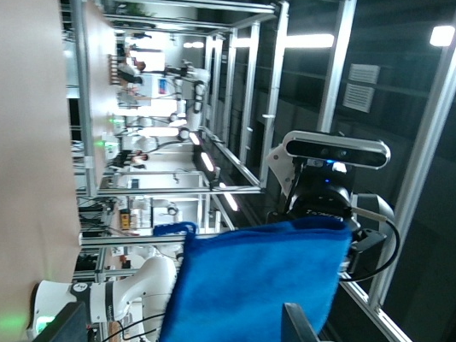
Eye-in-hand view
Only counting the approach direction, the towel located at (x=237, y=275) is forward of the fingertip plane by seventy-eight millimetres.
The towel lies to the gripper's right.
